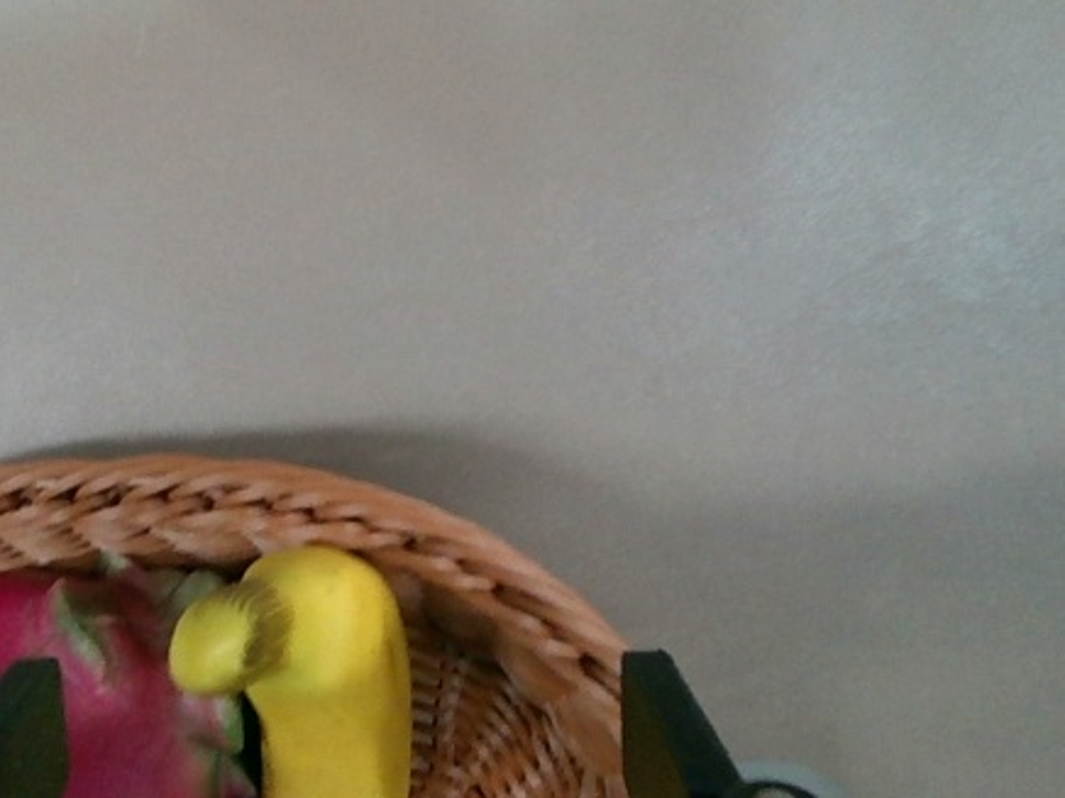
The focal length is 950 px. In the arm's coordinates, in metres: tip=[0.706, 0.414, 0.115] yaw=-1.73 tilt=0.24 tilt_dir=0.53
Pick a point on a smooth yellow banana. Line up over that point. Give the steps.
Smooth yellow banana: at (306, 635)
Going straight down, the gripper lands at: (384, 617)
Error right in the picture ≈ -0.012 m
Error up in the picture ≈ 0.000 m
Picture right, in the arm's axes = (cos(yaw), sin(yaw)) = (cos(-1.73), sin(-1.73)) = (-0.159, -0.987)
Picture up, in the arm's axes = (-sin(yaw), cos(yaw)) = (0.987, -0.159)
Move = error right × picture right + error up × picture up = -0.012 × (-0.159, -0.987) + 0.000 × (0.987, -0.159) = (0.002, 0.012) m
Goal = tip + move = (0.706, 0.414) + (0.002, 0.012) = (0.708, 0.426) m
Distance to move = √(0.002² + 0.012²) = 0.012 m
Lined up to begin with (within 0.02 m)? 0.012 < 0.02, so yes
